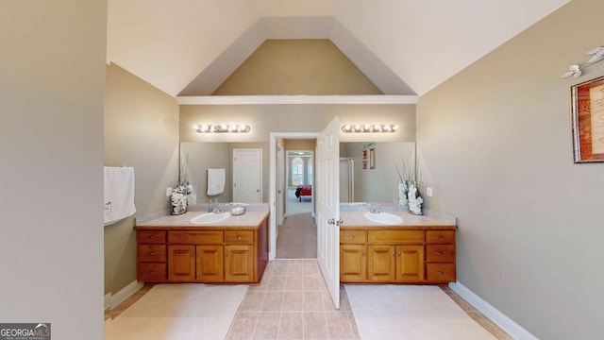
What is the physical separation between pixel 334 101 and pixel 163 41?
2.35m

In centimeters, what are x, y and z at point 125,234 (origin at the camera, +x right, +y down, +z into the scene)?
(-210, 77, 241)

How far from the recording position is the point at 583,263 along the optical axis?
1457 mm

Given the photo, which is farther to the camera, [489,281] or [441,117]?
[441,117]

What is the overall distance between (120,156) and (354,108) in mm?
3206

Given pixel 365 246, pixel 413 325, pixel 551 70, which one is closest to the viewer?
pixel 551 70

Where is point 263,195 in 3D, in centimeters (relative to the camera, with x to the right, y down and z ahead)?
(-65, 43, 345)

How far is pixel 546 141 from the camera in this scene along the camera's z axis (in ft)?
5.39

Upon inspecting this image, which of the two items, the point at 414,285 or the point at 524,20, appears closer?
the point at 524,20

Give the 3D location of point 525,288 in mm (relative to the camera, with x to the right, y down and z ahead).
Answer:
(1981, 1051, 1795)

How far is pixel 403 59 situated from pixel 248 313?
358 cm

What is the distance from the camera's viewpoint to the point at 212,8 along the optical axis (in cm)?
234

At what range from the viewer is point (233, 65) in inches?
133

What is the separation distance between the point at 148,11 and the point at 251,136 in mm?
1820

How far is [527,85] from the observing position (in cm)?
177

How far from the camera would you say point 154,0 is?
1.97 m

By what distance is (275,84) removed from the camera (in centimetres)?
351

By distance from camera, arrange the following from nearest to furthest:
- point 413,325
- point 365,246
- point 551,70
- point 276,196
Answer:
point 551,70 → point 413,325 → point 365,246 → point 276,196

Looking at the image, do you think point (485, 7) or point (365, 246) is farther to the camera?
point (365, 246)

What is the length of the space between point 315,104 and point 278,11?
1.34m

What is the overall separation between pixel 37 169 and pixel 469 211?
3.25 metres

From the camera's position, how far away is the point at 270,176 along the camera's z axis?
11.1 ft

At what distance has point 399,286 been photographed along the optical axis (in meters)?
2.59
